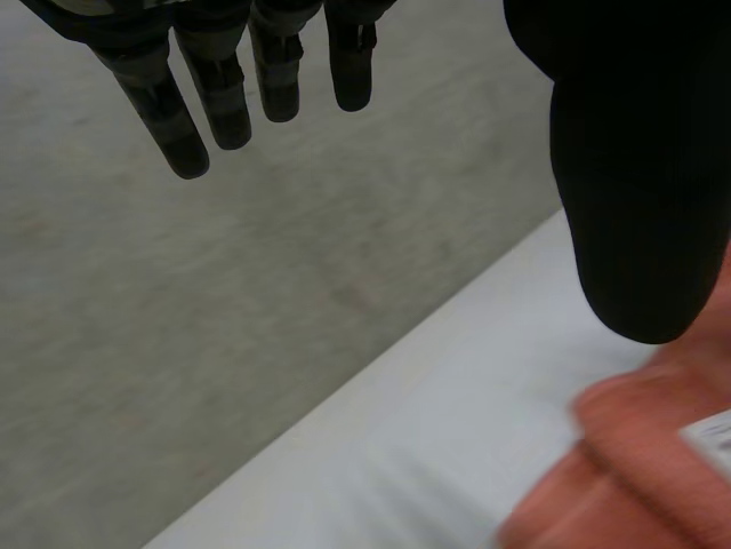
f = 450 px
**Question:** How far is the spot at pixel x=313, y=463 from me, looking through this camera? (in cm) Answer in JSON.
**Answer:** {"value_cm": 50.3}

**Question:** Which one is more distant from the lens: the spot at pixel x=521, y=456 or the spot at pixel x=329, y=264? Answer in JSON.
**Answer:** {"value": "spot at pixel x=329, y=264"}

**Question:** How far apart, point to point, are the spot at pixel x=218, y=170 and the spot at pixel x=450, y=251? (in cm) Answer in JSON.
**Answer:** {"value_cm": 38.0}

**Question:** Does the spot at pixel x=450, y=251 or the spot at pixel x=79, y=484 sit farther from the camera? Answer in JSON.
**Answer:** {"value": "spot at pixel x=450, y=251"}

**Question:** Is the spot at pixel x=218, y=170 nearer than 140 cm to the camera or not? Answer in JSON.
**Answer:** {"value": true}

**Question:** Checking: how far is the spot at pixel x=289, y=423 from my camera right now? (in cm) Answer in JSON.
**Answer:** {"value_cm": 64.3}

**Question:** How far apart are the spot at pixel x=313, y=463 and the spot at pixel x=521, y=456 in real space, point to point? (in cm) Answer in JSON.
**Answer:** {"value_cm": 26.2}

